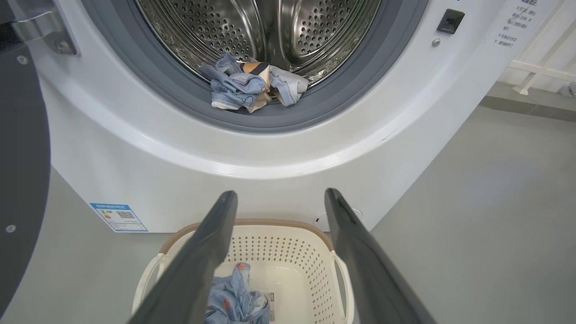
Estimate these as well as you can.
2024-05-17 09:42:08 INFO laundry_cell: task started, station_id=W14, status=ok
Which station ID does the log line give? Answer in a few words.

Station W14

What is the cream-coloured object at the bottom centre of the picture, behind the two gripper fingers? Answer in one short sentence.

It is a laundry basket.

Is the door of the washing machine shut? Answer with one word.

No

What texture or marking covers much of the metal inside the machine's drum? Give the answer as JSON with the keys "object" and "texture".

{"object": "drum", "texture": "many small round holes"}

From the grey gasket seen at (180, 98), how far is the point at (295, 182)? [cm]

20.6 cm

